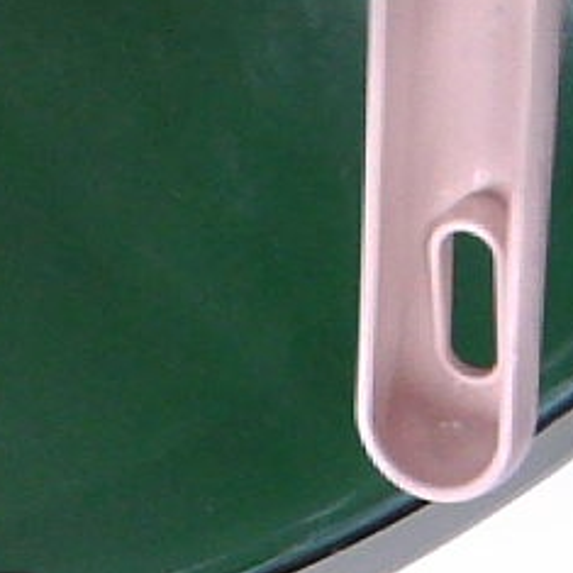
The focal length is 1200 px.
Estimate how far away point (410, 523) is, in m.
0.340
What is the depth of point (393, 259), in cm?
20.5
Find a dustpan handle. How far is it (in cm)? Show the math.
Location: (469, 181)
Edges: (366, 154), (551, 160)
Size in pixels = √((551 − 366)² + (160 − 154)²) = 185 px
Physical size ≈ 3.0 cm
Depth = focal length × physical size ÷ size in pixels = 1200 × 3.0 ÷ 185 = 19.5 cm
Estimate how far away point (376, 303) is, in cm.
20.5
